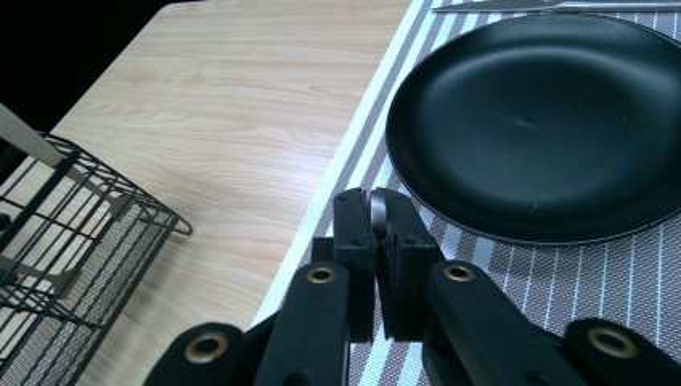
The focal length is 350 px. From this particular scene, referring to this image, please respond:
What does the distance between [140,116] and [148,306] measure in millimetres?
282

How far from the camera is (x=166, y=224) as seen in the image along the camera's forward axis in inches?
12.01

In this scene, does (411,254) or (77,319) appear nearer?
(411,254)

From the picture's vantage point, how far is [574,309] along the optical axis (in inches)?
8.07

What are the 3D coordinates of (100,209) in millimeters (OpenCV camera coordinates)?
(-271, 18, 392)

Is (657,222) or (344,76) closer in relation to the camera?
(657,222)

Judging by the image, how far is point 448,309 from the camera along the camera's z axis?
0.206ft

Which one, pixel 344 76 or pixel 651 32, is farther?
pixel 344 76

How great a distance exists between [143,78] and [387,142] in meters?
0.437

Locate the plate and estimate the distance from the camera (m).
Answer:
[553,121], 0.264 m

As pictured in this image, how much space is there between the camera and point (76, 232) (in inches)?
11.52

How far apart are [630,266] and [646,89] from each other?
13.3 cm

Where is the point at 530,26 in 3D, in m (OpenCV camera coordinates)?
(0.164, -0.143, 0.296)

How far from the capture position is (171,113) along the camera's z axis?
451mm

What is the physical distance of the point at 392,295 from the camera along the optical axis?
8.2cm

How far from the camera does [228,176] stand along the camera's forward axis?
0.357 m

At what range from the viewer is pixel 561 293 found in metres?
0.211

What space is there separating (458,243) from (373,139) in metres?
0.125
